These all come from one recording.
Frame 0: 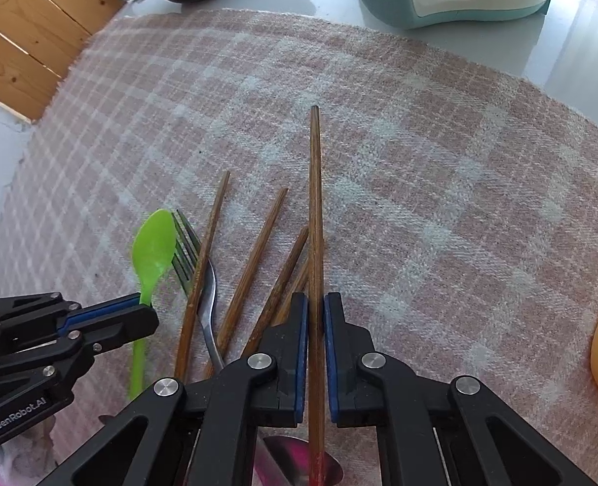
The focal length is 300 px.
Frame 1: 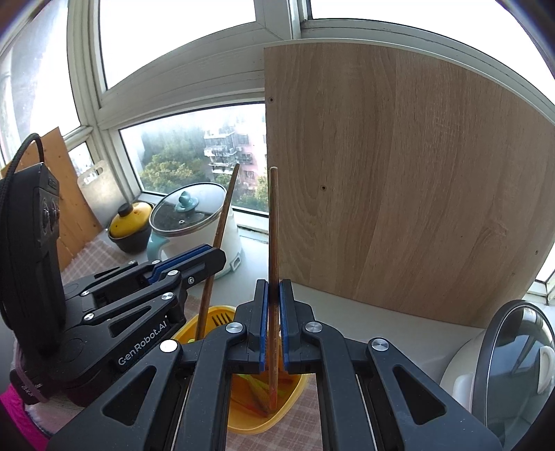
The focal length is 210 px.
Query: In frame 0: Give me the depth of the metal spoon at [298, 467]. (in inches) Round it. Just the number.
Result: 5
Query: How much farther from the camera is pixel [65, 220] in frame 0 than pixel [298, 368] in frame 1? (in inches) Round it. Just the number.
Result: 7
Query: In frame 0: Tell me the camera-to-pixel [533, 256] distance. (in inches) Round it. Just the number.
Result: 4
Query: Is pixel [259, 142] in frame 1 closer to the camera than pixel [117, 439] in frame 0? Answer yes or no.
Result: no
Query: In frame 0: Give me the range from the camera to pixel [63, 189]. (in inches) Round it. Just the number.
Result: 10
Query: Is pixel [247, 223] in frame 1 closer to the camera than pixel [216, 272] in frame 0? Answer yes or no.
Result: no
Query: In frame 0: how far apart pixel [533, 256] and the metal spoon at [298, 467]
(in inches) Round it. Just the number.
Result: 6
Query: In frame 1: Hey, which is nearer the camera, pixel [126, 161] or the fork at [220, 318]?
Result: fork at [220, 318]
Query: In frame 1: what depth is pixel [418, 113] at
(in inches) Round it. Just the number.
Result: 7
